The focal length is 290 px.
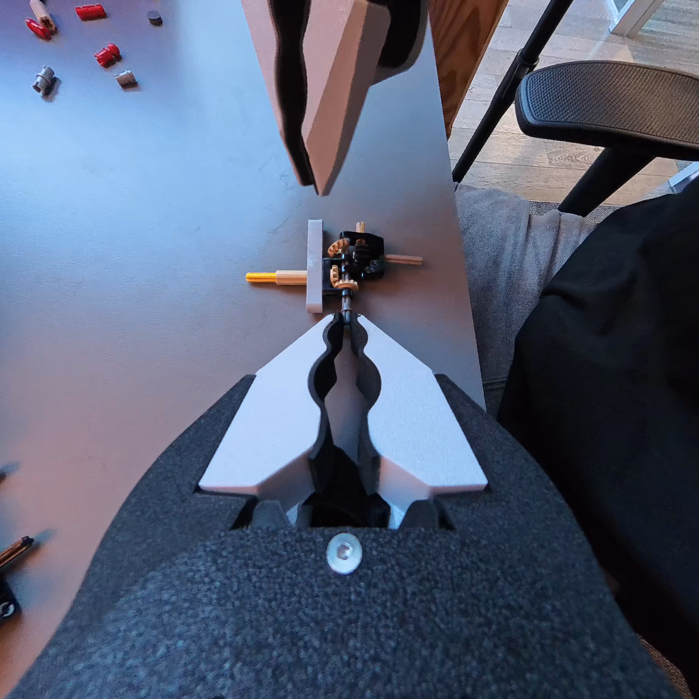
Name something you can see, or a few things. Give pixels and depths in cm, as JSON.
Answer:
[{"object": "yellow-tipped axle", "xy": [261, 277], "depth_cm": 15.1}, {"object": "chair armrest", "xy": [612, 102], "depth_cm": 28.5}, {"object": "grey beam", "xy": [314, 264], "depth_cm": 15.1}, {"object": "grey table", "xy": [151, 226], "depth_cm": 15.6}, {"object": "small lego assembly", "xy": [355, 257], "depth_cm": 15.2}, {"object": "grey connector", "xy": [45, 79], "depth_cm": 16.6}]

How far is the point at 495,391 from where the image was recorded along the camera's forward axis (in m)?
0.308

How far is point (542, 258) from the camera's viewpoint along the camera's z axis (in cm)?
32.9

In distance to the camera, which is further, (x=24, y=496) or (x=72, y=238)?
(x=72, y=238)

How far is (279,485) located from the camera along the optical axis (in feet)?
0.215

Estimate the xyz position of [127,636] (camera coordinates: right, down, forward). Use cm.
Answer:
(-3.1, 4.0, 4.1)

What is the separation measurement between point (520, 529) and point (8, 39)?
0.343 meters

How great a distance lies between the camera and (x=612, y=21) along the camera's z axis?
1.429 meters

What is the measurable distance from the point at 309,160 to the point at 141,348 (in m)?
0.116

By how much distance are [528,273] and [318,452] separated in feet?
1.125

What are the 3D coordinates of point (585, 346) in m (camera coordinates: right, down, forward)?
(0.180, -0.002, 0.223)

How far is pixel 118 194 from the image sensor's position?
0.158m

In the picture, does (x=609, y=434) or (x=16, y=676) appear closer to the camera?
(x=16, y=676)

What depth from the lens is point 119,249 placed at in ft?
0.494

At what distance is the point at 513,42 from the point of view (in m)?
1.355

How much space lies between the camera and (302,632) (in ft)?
0.136

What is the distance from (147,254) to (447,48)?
785 millimetres

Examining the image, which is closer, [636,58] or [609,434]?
[609,434]
